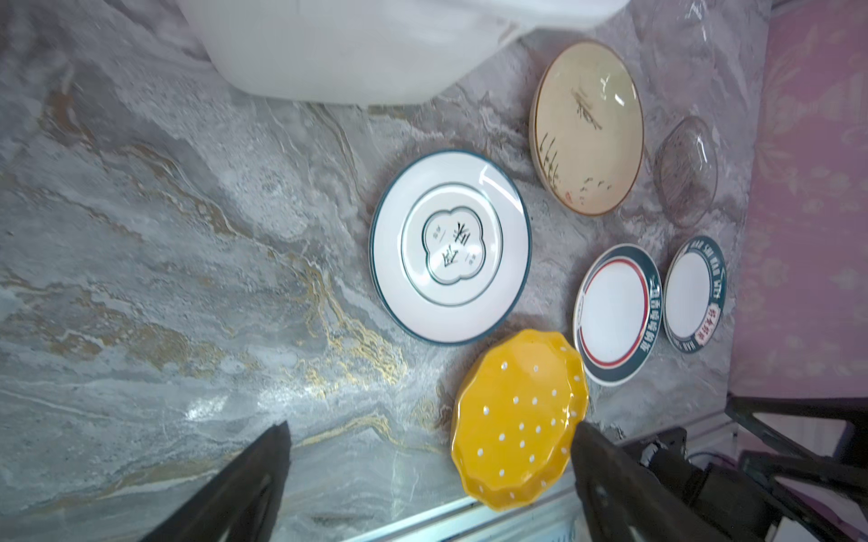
Q: How far ahead of your fingertips is the yellow dotted plate at pixel 522,394, counting only the way the gripper faces?
A: Estimated 20.0 cm.
Q: Before approaching the cream plate at pixel 586,132, how far must I move horizontally and vertically to be lined up?
A: That's 19.2 cm right and 5.7 cm up.
Q: What two moves in the plane normal to the approach direction would put the TCP in line with the white plastic bin at pixel 336,51?
A: Needs 4.9 cm left and 11.0 cm up to point at the white plastic bin at pixel 336,51.
Q: The yellow dotted plate at pixel 522,394: left or right of the hand?
A: Going by the photo, right.
Q: Along the gripper's pointing direction, would the cream plate at pixel 586,132 lie beyond a 15 cm advance? Return a boolean.
A: true
